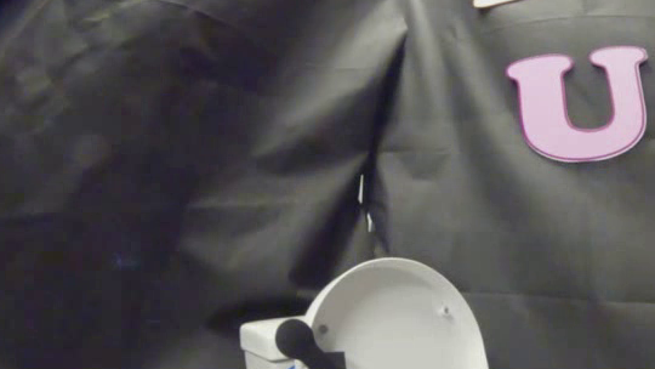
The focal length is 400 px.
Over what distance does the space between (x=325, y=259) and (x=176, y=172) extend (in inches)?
14.50

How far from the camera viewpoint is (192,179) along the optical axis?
682 mm

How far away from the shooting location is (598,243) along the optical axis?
600 millimetres

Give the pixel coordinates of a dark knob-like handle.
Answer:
(312, 355)

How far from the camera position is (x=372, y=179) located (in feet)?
3.17

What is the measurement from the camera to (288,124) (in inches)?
32.37

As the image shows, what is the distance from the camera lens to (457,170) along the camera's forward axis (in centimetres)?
86.2

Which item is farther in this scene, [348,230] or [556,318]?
[348,230]

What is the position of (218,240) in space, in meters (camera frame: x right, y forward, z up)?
(-0.192, 0.673, -0.095)

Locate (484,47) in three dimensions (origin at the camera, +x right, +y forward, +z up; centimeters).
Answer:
(34.2, 91.1, 41.5)

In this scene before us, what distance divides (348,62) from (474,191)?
0.48m

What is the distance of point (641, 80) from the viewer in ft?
1.98

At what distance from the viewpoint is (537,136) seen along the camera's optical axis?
0.75 meters

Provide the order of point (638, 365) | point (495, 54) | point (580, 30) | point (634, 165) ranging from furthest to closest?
point (495, 54) > point (580, 30) > point (634, 165) > point (638, 365)

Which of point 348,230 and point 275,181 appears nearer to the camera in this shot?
point 275,181

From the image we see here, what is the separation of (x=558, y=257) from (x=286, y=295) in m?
0.52

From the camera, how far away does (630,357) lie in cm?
48.8

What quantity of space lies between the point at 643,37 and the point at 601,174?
0.39 meters
